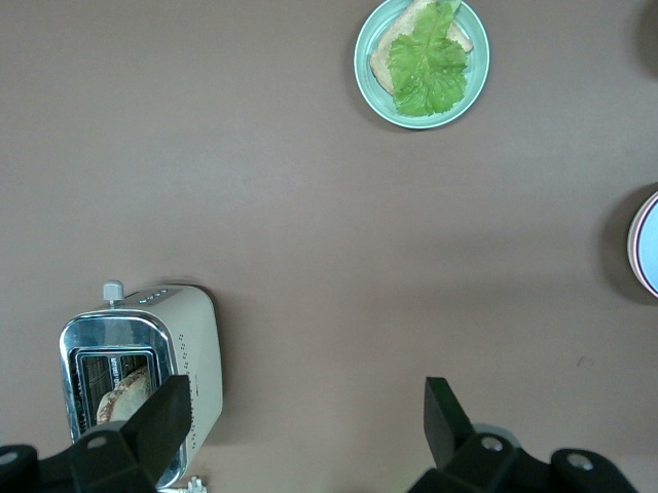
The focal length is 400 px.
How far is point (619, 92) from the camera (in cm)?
60.0
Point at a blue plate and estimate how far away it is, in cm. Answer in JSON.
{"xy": [474, 82], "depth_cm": 59.2}
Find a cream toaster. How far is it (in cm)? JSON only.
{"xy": [151, 334], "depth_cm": 50.2}
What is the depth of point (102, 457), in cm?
9.8
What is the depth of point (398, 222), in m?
0.640
